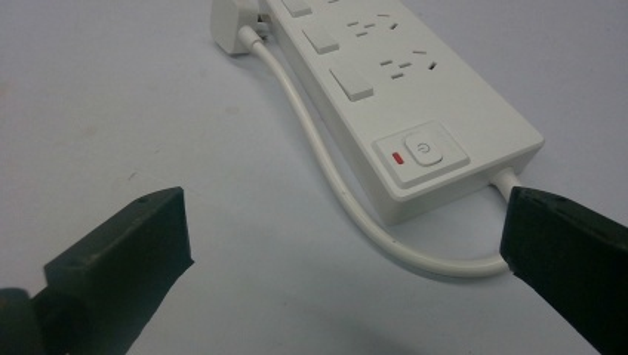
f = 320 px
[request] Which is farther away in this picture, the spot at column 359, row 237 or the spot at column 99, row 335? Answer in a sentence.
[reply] That's the spot at column 359, row 237.
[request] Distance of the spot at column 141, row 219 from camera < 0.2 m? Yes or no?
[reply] Yes.
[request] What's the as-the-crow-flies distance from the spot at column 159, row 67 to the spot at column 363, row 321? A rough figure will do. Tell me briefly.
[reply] ~0.22 m
